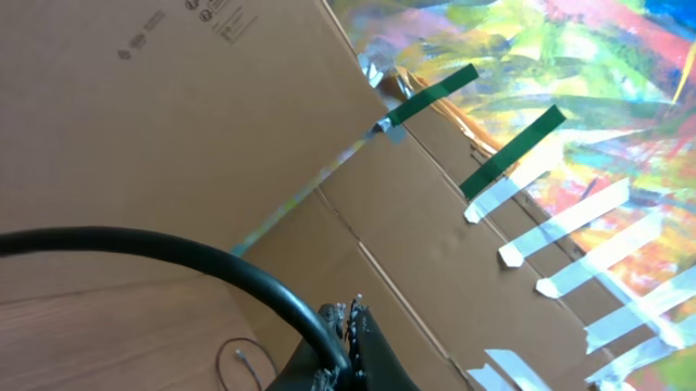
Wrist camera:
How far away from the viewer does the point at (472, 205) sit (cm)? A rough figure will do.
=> That's 93 cm.
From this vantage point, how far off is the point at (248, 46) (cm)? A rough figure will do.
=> Close to 52 cm.
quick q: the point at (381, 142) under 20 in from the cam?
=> no
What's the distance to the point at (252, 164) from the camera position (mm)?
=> That's 771 mm.
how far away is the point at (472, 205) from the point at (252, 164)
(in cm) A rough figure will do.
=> Roughly 56 cm.
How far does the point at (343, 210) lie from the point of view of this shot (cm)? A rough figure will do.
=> I'd estimate 104 cm.
